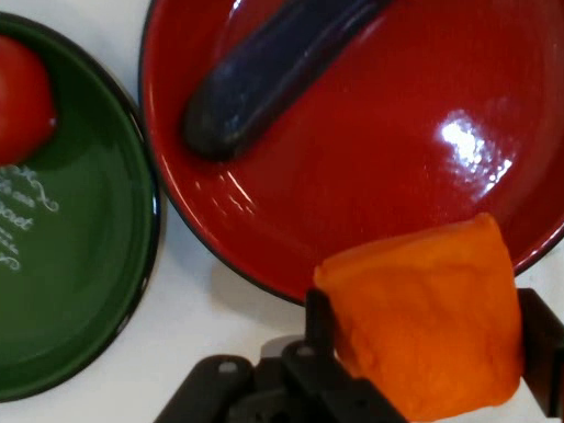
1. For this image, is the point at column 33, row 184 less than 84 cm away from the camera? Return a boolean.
True
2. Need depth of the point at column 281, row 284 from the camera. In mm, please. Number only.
346
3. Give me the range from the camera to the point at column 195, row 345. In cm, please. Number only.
39.4
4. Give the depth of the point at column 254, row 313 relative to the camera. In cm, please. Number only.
38.6
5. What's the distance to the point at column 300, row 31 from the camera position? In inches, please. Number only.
13.3
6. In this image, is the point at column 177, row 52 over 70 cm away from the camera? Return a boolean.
False
